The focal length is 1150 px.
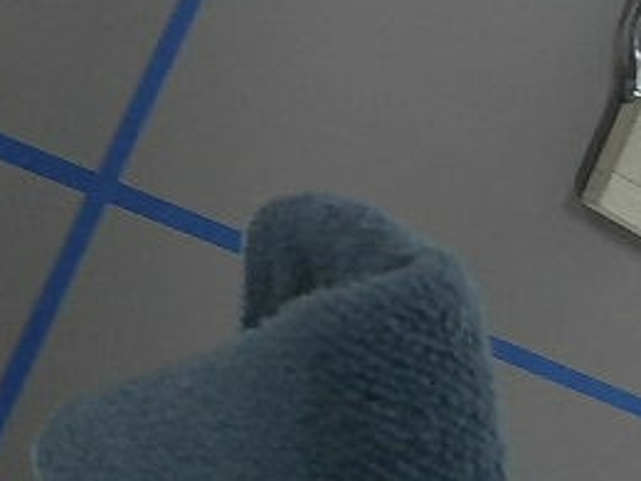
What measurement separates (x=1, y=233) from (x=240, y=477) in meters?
0.357

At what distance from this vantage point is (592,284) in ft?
2.023

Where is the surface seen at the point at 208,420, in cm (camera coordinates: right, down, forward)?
(-1.5, 2.4, 15.6)

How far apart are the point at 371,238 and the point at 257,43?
0.347m

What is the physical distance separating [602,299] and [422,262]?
49.6 centimetres

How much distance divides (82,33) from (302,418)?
0.370m

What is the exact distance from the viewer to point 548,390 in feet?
2.021

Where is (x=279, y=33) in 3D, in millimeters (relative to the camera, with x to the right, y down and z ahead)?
(-19, -95, 520)

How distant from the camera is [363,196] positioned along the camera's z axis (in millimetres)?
552

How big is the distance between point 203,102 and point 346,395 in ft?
1.258

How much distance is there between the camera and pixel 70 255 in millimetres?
499

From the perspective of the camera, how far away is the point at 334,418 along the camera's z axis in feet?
0.463

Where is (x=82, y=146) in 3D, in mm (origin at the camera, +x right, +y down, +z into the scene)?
(-101, -40, 493)

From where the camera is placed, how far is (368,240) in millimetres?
184

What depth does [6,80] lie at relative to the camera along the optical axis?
475 millimetres

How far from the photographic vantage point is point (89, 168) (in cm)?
49.5

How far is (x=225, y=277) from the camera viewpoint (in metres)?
0.529

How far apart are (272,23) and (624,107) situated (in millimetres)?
202
